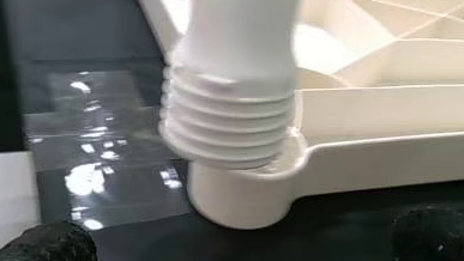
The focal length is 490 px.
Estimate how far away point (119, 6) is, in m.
0.388
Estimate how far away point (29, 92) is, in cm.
28.4
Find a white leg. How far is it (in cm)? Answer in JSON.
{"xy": [228, 101], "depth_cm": 16.9}
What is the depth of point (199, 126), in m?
0.179
